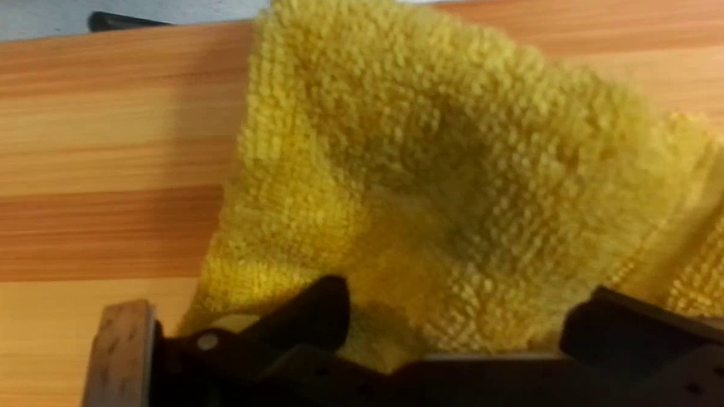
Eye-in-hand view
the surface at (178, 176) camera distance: 14 centimetres
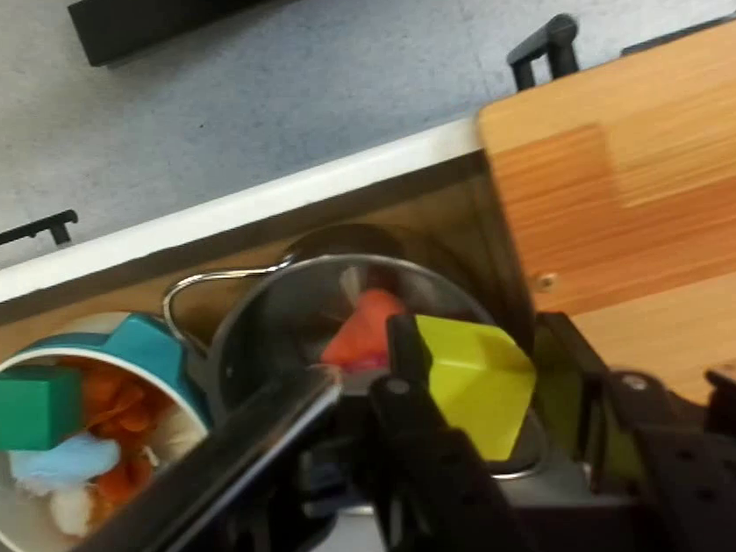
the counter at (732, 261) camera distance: 21 centimetres
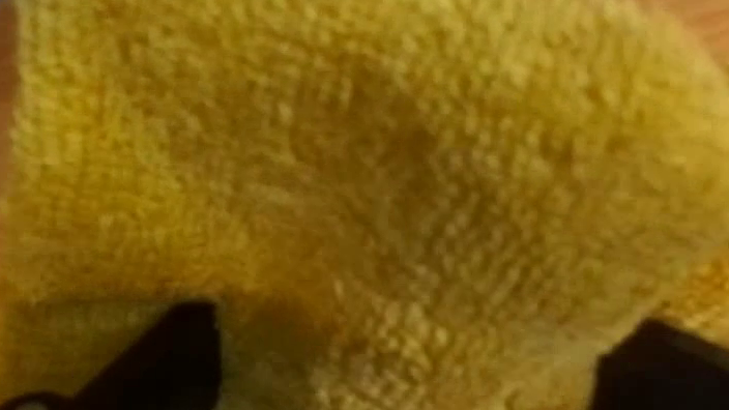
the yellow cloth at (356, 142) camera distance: 12 centimetres
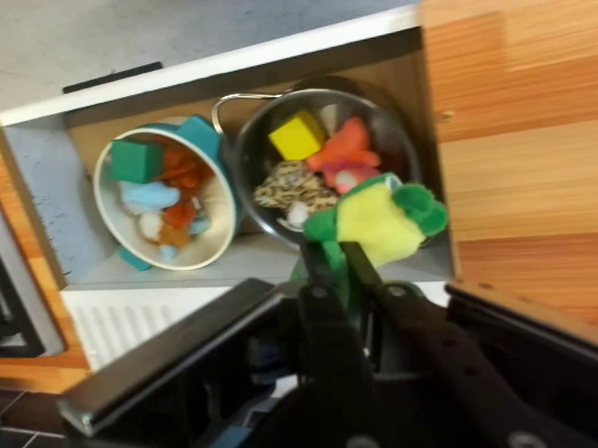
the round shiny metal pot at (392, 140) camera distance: 32 centimetres
